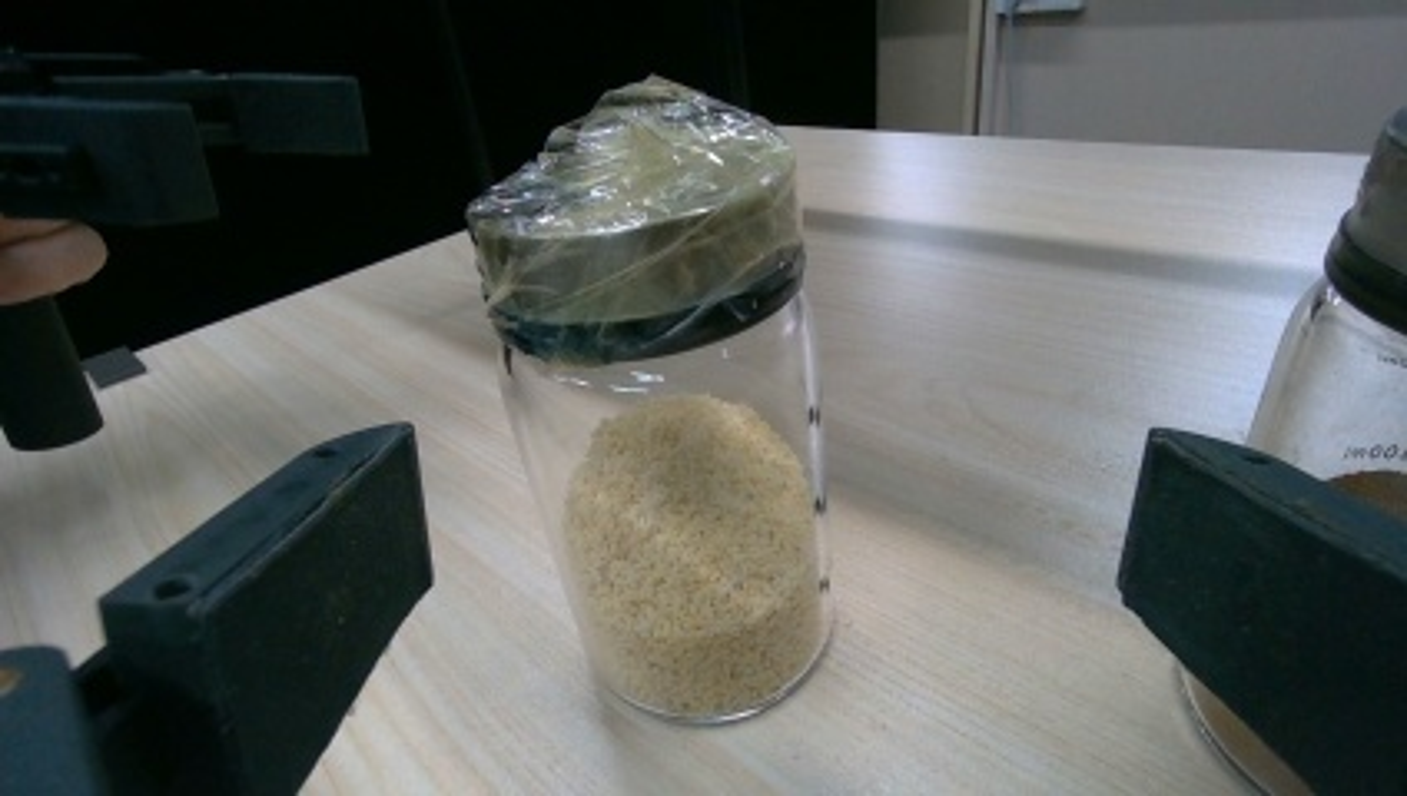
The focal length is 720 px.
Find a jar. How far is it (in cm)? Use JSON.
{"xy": [638, 233], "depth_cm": 10.0}
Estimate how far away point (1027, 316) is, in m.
0.290
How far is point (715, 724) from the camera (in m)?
0.154
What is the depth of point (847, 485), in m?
0.215
